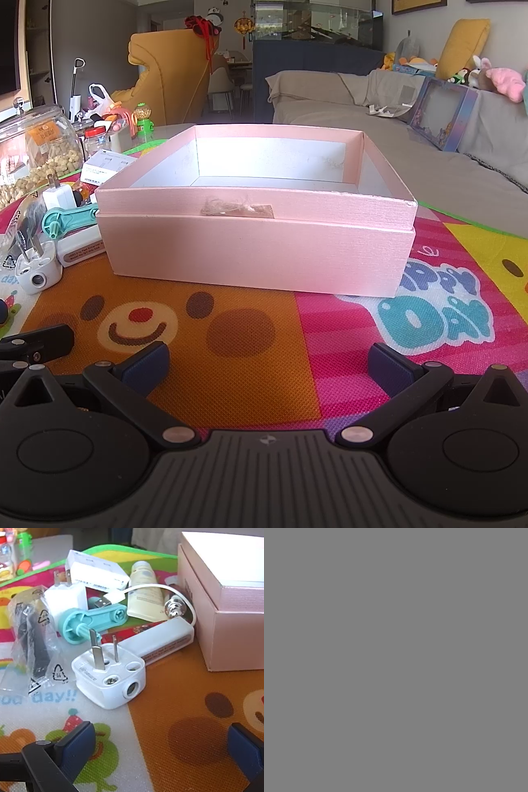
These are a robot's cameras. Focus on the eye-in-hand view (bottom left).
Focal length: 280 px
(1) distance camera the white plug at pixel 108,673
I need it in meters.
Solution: 0.176
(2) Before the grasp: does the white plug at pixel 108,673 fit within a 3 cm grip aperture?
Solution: No
